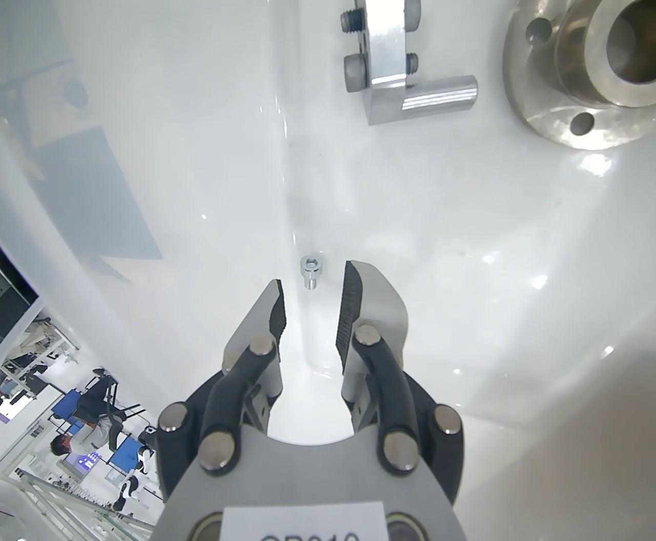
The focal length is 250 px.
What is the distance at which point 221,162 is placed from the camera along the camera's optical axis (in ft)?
0.420

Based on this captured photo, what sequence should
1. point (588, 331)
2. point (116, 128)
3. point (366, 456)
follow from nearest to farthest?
1. point (366, 456)
2. point (588, 331)
3. point (116, 128)

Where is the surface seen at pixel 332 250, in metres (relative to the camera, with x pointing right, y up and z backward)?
(0.006, 0.010, -0.139)

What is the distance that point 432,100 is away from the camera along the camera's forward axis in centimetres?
7.8

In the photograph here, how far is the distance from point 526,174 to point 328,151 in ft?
0.257

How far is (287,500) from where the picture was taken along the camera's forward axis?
50mm

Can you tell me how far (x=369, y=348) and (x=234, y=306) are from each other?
0.493 feet

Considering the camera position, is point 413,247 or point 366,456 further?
point 413,247

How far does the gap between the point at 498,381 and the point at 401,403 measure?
13.5 cm

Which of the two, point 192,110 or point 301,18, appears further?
point 192,110

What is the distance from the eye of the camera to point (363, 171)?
107 millimetres

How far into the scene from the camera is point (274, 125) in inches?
4.26

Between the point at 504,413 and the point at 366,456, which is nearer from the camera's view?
the point at 366,456

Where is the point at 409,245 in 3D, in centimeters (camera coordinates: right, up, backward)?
(4.4, 1.1, -12.1)

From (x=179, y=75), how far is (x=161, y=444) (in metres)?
0.144

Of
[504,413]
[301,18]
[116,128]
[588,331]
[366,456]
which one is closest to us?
[366,456]

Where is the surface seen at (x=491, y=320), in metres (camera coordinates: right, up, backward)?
(0.092, -0.028, -0.130)

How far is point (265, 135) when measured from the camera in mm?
112

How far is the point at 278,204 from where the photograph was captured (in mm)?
133

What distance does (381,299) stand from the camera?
0.322 ft

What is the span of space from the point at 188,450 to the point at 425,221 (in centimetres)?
11.7

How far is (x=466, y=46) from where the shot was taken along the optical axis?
0.236 ft

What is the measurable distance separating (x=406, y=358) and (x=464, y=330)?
4.8 centimetres
